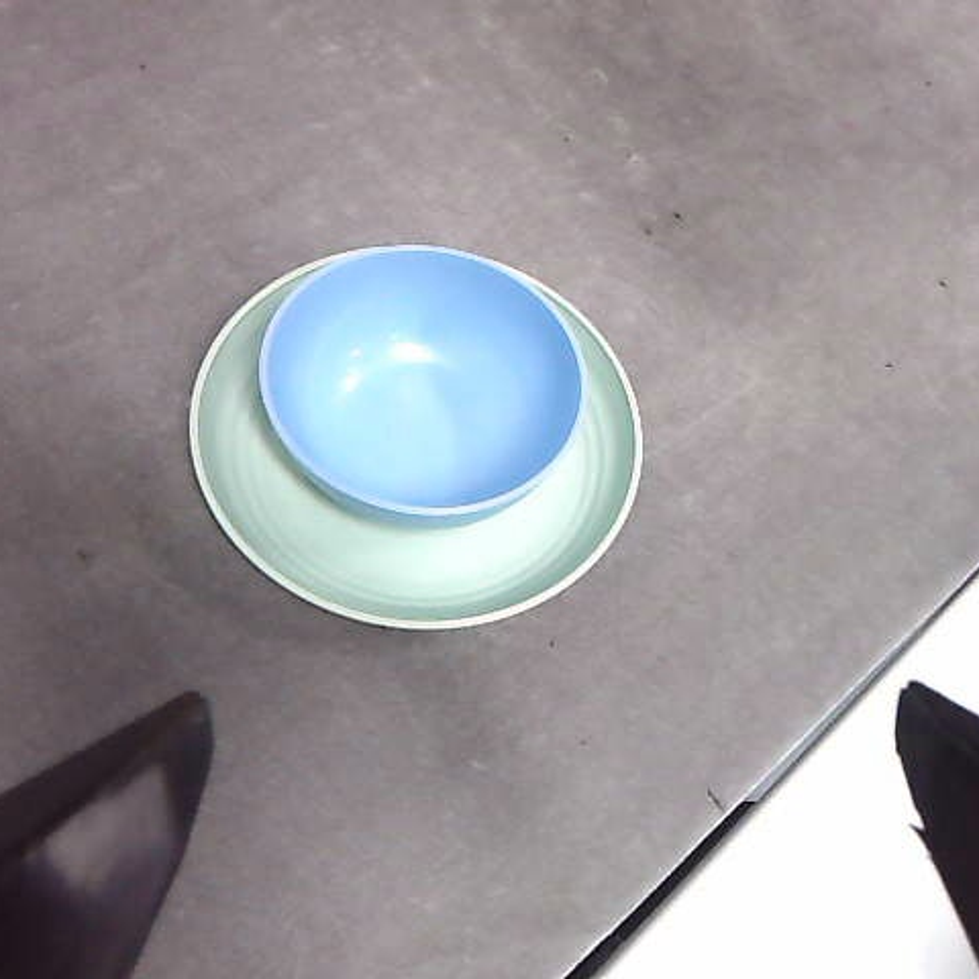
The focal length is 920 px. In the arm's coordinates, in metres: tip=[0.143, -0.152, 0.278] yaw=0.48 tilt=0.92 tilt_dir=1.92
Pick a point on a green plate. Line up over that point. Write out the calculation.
Green plate: at (376, 572)
Spot straight below the gripper: (449, 941)
Error right in the picture: about -0.040 m
Error up in the picture: about 0.139 m
Picture right, in the arm's axes = (cos(yaw), sin(yaw)) = (cos(0.48), sin(0.48)) = (0.887, 0.462)
Picture up, in the arm's axes = (-sin(yaw), cos(yaw)) = (-0.462, 0.887)
Move = error right * picture right + error up * picture up = -0.040 * (0.887, 0.462) + 0.139 * (-0.462, 0.887) = (-0.100, 0.105) m
Goal = tip + move = (0.143, -0.152) + (-0.100, 0.105) = (0.043, -0.047) m
Length of the move = sqrt((-0.100)^2 + 0.105^2) = 0.145 m
Lined up to begin with (within 0.02 m)? 0.145 >= 0.02, so no
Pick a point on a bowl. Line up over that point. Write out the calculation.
Bowl: at (423, 378)
Spot straight below the gripper: (449, 941)
Error right in the picture: about -0.027 m
Error up in the picture: about 0.242 m
Picture right, in the arm's axes = (cos(yaw), sin(yaw)) = (cos(0.48), sin(0.48)) = (0.887, 0.462)
Picture up, in the arm's axes = (-sin(yaw), cos(yaw)) = (-0.462, 0.887)
Move = error right * picture right + error up * picture up = -0.027 * (0.887, 0.462) + 0.242 * (-0.462, 0.887) = (-0.136, 0.202) m
Goal = tip + move = (0.143, -0.152) + (-0.136, 0.202) = (0.007, 0.050) m
Length of the move = sqrt((-0.136)^2 + 0.202^2) = 0.244 m
Lined up to begin with (within 0.02 m)? 0.244 >= 0.02, so no
